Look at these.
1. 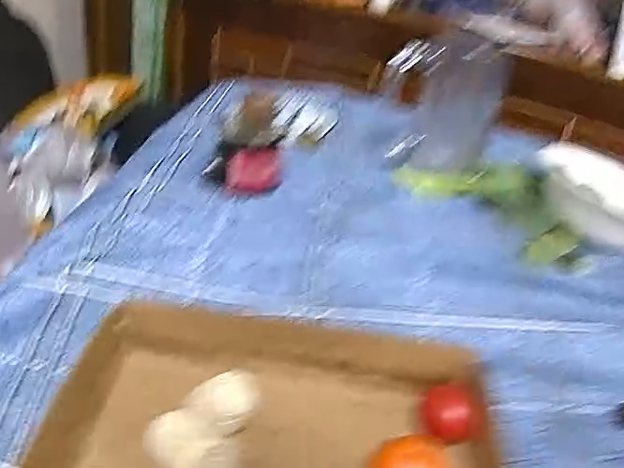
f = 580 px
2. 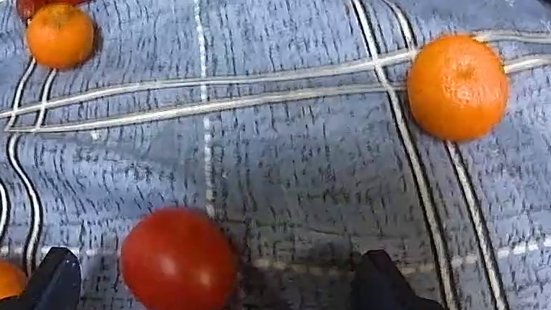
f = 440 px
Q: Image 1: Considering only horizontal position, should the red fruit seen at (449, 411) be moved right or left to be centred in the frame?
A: left
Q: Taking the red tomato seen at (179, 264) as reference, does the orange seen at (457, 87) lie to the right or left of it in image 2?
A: right
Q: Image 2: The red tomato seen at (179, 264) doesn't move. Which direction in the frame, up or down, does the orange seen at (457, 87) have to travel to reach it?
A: down
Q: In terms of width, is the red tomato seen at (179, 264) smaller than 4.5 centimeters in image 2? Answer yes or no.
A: yes
